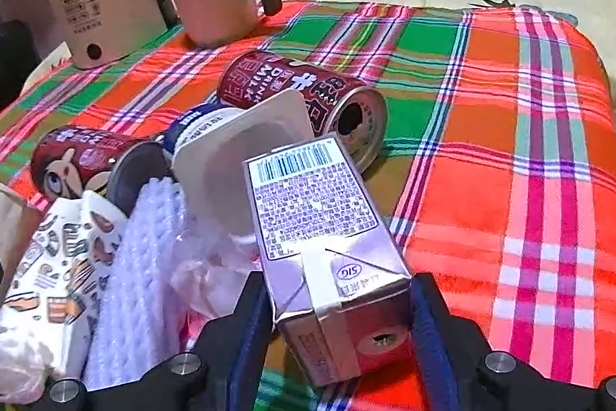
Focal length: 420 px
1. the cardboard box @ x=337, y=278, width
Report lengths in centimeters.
3.7 centimeters
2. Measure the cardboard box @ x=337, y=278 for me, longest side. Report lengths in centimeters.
8.1 centimeters
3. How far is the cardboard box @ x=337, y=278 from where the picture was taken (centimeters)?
10.8 centimeters
